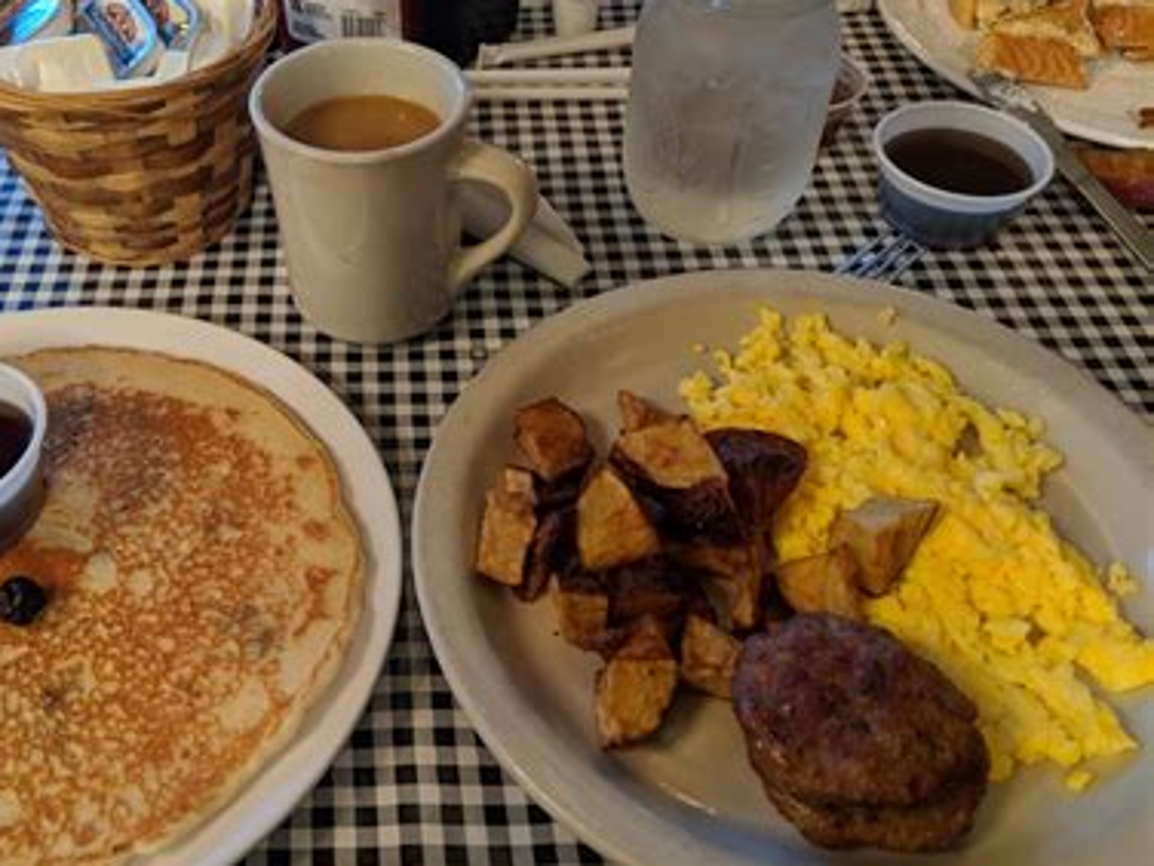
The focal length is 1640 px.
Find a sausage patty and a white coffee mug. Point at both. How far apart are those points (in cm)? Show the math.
Sausage patty: at (854, 717), depth ≈ 42.7 cm
White coffee mug: at (379, 195), depth ≈ 52.5 cm
Gap in the image plane ≈ 19.7 cm
Depth gap = 52.5 - 42.7 = 9.8 cm
Distance = √(gap in the image plane² + depth gap²) = √(19.7² + 9.8²) = 22.0 cm
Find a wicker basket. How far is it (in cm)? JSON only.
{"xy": [112, 136], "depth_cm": 55.9}
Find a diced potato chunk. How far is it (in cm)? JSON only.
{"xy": [633, 686], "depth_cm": 45.6}
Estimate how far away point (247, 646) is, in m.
0.480
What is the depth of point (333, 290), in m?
0.563
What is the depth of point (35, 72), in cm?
56.7
